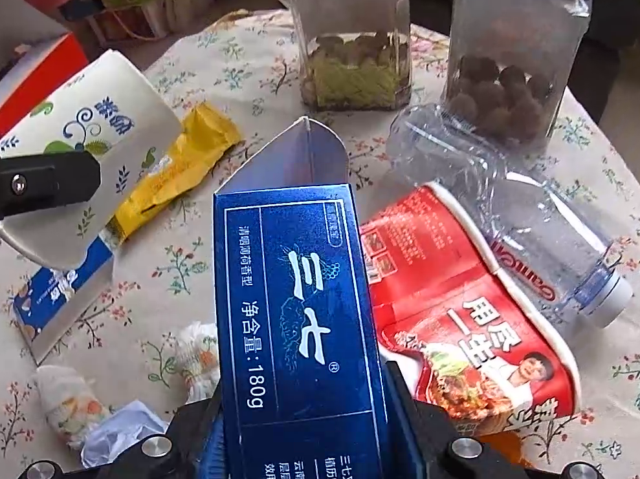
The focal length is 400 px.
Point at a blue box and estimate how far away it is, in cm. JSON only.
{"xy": [301, 382], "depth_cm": 9.2}
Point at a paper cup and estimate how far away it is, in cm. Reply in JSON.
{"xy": [107, 110], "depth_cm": 12.3}
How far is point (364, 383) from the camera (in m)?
0.093
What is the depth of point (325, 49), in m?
0.264
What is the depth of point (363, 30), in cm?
24.3
